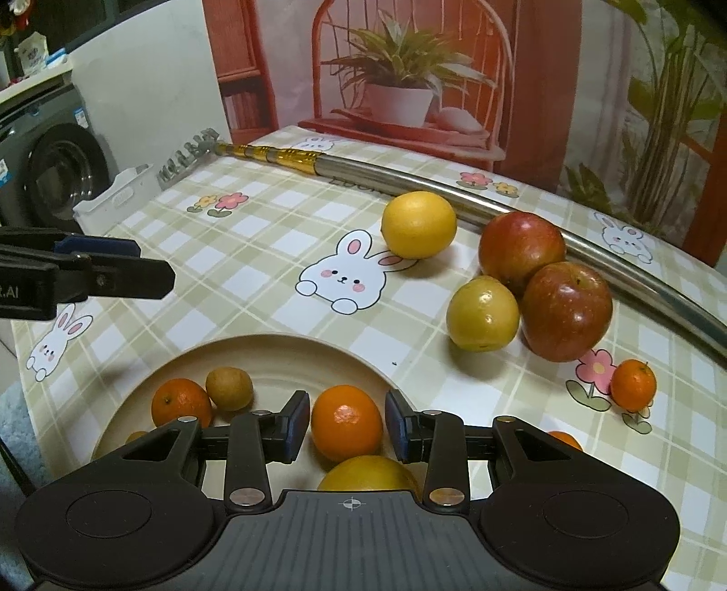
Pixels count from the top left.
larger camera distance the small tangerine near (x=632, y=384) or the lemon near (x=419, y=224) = The lemon.
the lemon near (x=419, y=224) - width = 6 cm.
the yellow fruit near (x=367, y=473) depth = 12 cm.
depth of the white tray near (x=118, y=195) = 92 cm.
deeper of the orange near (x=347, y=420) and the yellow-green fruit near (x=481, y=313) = The yellow-green fruit.
